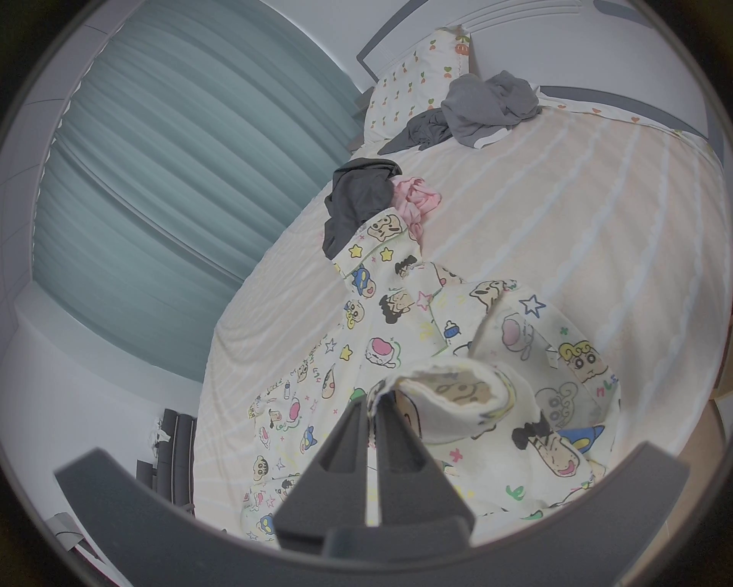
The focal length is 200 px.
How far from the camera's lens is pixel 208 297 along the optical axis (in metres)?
1.403

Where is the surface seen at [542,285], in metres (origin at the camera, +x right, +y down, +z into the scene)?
(0.196, -0.009, 0.174)

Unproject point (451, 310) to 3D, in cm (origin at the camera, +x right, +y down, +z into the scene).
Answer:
(9.1, 1.8, 20.0)

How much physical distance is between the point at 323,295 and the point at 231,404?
50.0 cm

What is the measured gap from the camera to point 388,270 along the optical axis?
307 millimetres

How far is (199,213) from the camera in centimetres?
107.3

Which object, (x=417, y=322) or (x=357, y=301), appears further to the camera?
(x=357, y=301)

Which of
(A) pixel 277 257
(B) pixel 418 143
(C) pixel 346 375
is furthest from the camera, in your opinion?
(A) pixel 277 257

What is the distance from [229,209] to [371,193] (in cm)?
135.0

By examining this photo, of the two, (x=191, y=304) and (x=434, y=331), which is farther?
(x=191, y=304)

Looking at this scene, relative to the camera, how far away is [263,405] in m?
0.367

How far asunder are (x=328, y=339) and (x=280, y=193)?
131.3cm

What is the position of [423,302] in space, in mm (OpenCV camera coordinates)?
(69, 11, 232)

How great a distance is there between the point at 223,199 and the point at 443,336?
1564mm

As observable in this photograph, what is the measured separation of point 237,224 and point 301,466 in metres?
1.506

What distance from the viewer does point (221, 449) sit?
1.408 feet

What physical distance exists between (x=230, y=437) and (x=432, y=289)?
2.221ft

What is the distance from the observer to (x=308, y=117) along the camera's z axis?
3.422 ft

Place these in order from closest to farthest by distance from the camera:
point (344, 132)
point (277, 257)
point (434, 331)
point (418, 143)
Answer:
point (434, 331), point (418, 143), point (277, 257), point (344, 132)

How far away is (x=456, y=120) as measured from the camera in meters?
0.385

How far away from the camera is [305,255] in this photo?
2.167ft

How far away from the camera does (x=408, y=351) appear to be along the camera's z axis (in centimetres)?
23.8

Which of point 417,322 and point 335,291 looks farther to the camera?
point 335,291
